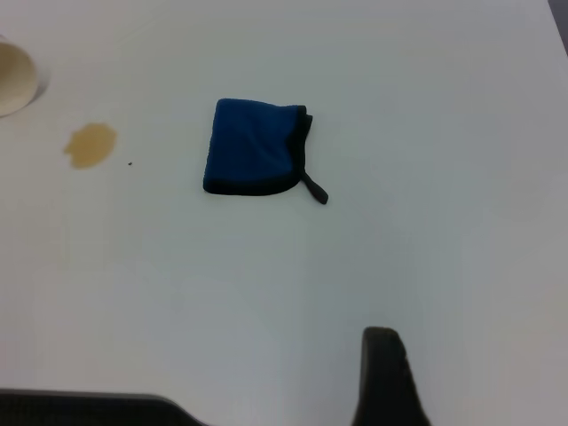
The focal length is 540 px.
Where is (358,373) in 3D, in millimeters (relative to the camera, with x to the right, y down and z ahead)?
(68, 134, 465)

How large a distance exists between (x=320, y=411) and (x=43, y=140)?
41.7 cm

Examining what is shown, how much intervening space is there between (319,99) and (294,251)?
0.21m

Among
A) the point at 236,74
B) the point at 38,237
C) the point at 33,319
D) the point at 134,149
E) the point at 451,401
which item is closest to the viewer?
the point at 451,401

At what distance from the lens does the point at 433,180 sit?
0.57 meters

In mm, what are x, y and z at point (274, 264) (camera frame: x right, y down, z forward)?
(-4, 45, 522)

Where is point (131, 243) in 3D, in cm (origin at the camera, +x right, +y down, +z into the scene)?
(-14.6, 2.6, 53.5)

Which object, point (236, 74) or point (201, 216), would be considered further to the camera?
point (236, 74)

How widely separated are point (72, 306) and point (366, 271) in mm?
276

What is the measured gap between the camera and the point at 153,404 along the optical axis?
454 millimetres

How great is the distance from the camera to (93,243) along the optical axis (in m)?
0.54

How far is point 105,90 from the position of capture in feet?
2.13

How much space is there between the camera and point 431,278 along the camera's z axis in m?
0.51

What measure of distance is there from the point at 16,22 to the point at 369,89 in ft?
1.54

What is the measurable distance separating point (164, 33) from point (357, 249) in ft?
1.28

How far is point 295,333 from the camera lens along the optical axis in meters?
0.48

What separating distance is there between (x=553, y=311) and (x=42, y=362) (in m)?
0.46

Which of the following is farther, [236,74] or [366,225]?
[236,74]

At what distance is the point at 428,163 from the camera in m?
0.59

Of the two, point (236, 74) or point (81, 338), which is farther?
point (236, 74)

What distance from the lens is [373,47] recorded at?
2.251ft

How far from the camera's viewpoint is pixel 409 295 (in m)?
0.50

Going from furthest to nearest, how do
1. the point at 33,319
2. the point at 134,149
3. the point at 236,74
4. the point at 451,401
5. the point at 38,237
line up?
the point at 236,74 → the point at 134,149 → the point at 38,237 → the point at 33,319 → the point at 451,401
